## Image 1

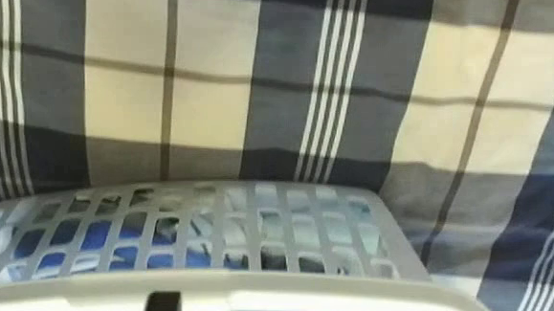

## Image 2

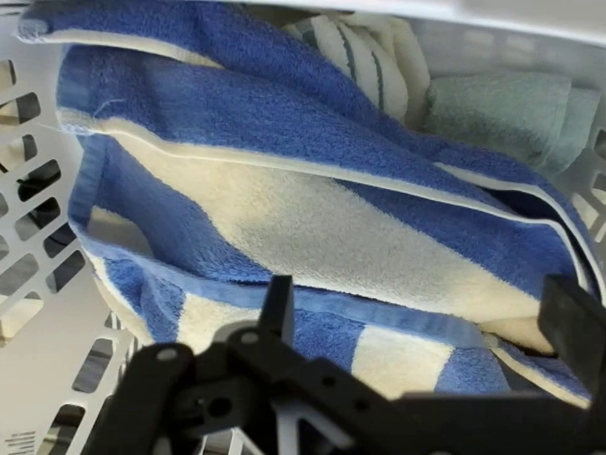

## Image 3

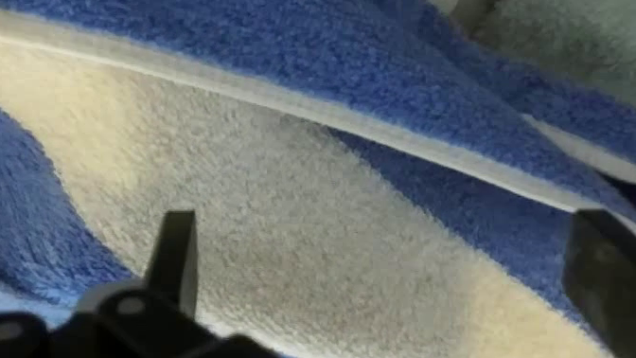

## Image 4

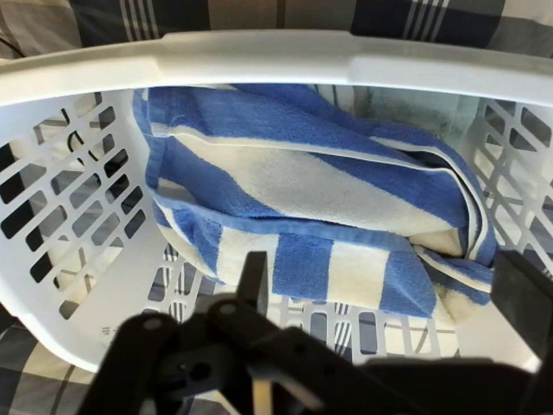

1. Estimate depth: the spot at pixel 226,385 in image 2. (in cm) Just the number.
11.4
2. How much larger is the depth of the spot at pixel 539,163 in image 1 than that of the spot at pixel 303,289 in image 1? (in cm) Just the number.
23.2
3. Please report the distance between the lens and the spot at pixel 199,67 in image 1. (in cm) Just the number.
67.1
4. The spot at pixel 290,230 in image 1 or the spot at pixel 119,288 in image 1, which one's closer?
spot at pixel 119,288 in image 1
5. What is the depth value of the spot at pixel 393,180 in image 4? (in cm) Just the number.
43.8
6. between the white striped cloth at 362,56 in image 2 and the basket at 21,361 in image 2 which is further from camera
basket
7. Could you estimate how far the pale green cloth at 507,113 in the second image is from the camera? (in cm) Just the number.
34.7
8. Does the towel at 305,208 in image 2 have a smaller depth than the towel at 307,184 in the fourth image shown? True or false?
True.
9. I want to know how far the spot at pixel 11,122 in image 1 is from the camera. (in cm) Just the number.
68.6
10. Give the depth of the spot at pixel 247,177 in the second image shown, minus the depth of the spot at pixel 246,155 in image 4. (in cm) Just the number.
-15.4
